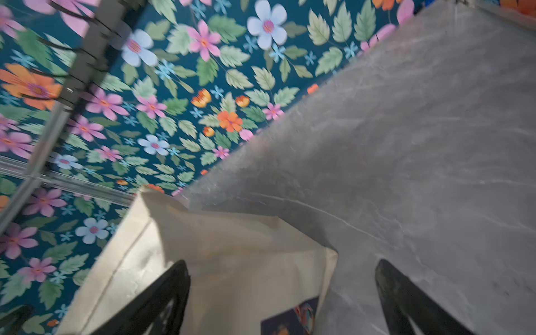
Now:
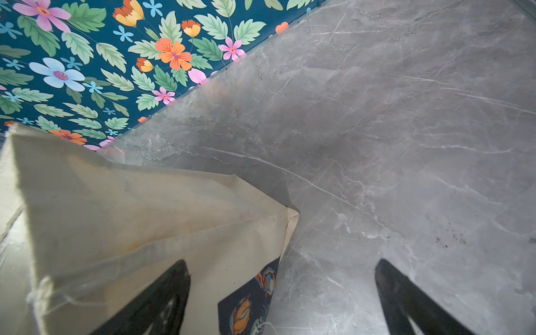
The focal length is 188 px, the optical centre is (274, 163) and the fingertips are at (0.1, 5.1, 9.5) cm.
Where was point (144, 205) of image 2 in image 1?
[211, 233]
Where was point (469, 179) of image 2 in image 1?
[521, 215]
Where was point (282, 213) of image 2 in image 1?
[319, 251]
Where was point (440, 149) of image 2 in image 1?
[480, 184]
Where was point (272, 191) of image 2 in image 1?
[311, 232]
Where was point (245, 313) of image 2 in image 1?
out of view
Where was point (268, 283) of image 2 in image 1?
[307, 321]
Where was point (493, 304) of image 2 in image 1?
out of view
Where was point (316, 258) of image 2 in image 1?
[358, 301]
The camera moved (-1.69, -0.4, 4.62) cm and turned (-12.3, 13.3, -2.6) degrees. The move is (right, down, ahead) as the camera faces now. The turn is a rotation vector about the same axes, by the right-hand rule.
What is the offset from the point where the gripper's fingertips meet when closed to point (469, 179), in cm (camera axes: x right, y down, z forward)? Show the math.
Same point in image 1: (521, 215)
Lens distortion: small
Without the rotation = (521, 215) rotated by (12.3, -13.3, 2.6) degrees = (422, 174)
Parallax in x = 422 - 469 = -47 px
Pixels from centre = 422 - 274 = 148 px
Depth = (focal length × move right - pixels from centre × move ahead) / parallax = (188 × (-1.69) - 148 × 4.62) / (-47) = (-317.72 - 683.76) / (-47) = -1001.48 / (-47) = 21.3 cm
Right of the camera = (x - centre x) × depth / focal length = (469 - 274) × 21.3 / 188 = 22.1 cm
Down from the camera = (y - centre y) × depth / focal length = (179 - 163) × 21.3 / 188 = 1.8 cm
Offset = (right, down, depth) - fingertips = (22.1, 1.8, 21.3) - (0.1, 5.1, 9.5) = (22.0, -3.3, 11.8) cm
Between the fingers? no
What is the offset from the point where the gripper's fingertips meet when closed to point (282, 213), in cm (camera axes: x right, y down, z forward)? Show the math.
Same point in image 1: (319, 251)
Lens distortion: small, but non-square pixels can throw off triangulation
Depth ≈ 28.0 cm
Right of the camera ≈ 1.1 cm
Down from the camera ≈ 6.9 cm
Offset = (right, down, depth) - fingertips = (1.1, 6.9, 28.0) - (0.1, 5.1, 9.5) = (1.0, 1.8, 18.5) cm
Between the fingers? no
